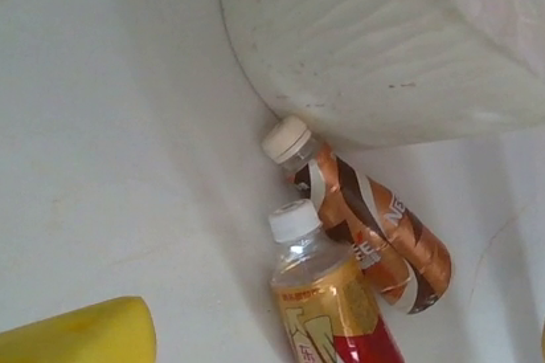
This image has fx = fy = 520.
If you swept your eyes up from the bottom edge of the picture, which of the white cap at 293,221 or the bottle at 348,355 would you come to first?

the bottle

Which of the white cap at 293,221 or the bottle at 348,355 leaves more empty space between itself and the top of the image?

the bottle

